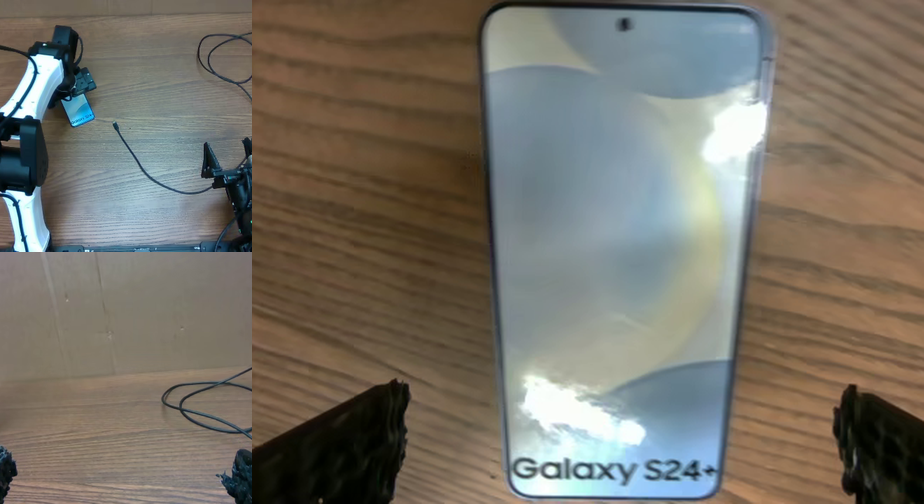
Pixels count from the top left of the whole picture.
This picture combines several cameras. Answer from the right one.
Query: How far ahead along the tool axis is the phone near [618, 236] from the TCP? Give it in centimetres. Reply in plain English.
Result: Measured along the approach axis, the fingertips are short of the phone near [618, 236] by 4.9 centimetres.
